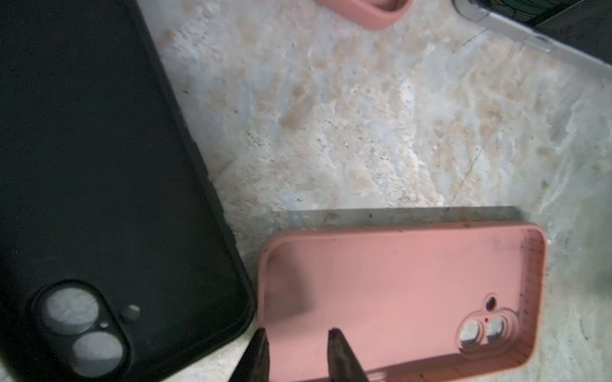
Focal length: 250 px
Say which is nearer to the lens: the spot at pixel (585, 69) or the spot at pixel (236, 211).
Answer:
spot at pixel (236, 211)
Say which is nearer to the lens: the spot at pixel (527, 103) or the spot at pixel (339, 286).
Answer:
spot at pixel (339, 286)
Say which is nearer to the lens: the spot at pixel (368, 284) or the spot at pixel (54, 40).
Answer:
spot at pixel (54, 40)
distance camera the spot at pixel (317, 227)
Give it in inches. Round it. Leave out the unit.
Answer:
4
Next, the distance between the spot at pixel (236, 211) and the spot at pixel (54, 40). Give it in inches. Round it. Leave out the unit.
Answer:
3
